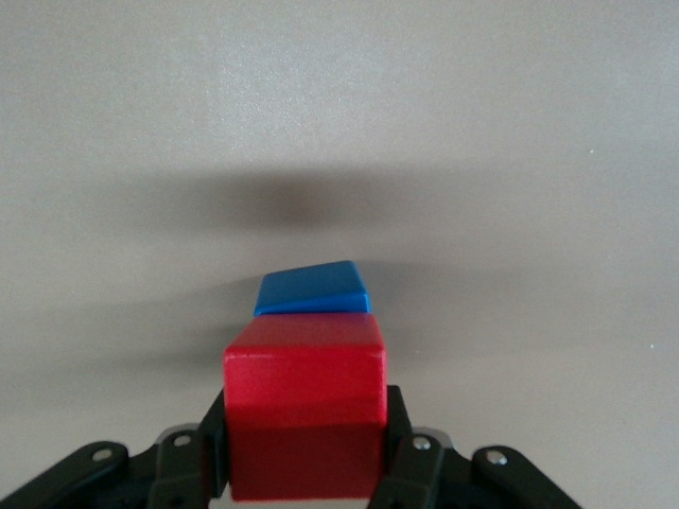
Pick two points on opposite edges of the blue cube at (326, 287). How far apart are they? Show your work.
Real size ≈ 5.0 cm
Edge pixels: (260, 290), (365, 286)
Size in the image = √((365 − 260)² + (290 − 286)²) = 105 px
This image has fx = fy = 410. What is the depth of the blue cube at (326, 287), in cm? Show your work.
Distance from the camera = focal length × real size ÷ size in the image = 410 × 5.0 ÷ 105 = 19.5 cm
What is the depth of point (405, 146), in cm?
20.7
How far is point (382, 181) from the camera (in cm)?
21.0
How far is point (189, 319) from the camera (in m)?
0.219
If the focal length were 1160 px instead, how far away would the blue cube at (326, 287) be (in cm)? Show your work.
Distance from the camera = focal length × real size ÷ size in the image = 1160 × 5.0 ÷ 105 = 55.2 cm
